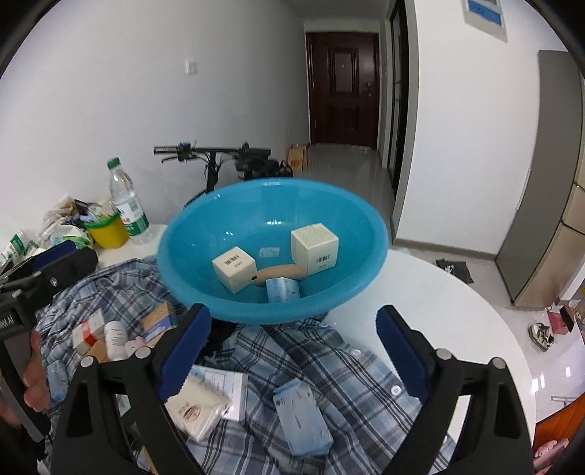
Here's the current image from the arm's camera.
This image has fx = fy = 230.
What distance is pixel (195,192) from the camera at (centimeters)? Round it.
128cm.
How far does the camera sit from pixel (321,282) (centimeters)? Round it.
36cm.
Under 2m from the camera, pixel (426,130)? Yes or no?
Yes.
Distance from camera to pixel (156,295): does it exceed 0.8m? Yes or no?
No.
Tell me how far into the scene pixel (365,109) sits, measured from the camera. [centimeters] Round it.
320cm.
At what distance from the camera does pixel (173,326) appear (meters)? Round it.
0.24m.
